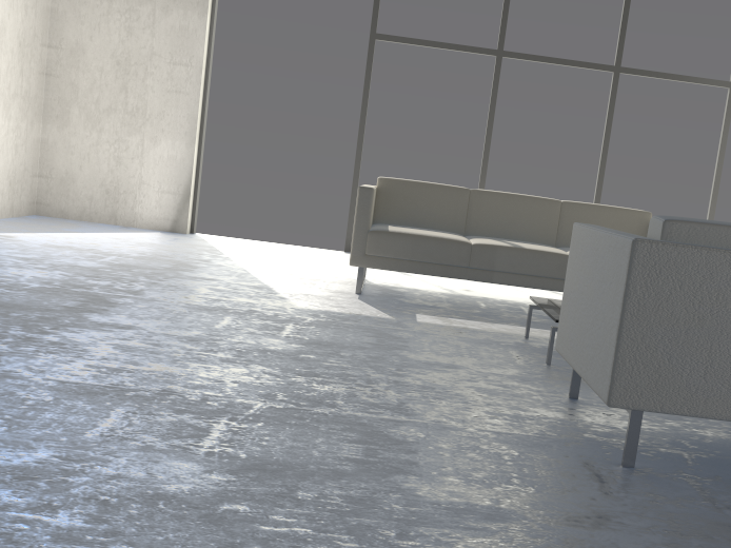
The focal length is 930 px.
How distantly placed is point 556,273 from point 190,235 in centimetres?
342

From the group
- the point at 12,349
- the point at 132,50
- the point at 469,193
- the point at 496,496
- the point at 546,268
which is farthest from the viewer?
the point at 132,50

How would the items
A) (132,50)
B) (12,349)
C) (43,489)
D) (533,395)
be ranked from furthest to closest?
(132,50) → (533,395) → (12,349) → (43,489)

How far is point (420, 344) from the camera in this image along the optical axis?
3.84 metres

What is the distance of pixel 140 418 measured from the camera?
2.34m

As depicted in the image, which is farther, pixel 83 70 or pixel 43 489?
pixel 83 70

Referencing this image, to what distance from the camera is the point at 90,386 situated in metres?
2.59

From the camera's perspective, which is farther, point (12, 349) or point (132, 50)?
point (132, 50)

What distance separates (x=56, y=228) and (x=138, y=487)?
5.25 meters

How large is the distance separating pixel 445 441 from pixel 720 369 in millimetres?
734

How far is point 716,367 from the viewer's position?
233 centimetres

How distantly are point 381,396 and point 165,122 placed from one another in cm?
514

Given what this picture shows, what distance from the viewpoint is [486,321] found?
4.70 metres

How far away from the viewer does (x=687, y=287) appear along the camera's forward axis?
2310 mm

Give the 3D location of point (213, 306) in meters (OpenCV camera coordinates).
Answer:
(-0.67, 0.14, 4.18)

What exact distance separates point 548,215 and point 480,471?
3.66 metres

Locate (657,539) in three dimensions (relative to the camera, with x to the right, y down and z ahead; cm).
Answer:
(60, 55, 188)

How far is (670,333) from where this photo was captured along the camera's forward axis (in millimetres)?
2325

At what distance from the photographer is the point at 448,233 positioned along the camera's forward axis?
5396 millimetres

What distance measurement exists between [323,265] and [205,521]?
15.7 feet

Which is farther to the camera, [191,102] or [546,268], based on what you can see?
[191,102]

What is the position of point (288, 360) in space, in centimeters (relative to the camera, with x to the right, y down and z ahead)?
(-26, 30, 321)

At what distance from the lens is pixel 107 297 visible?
13.4ft
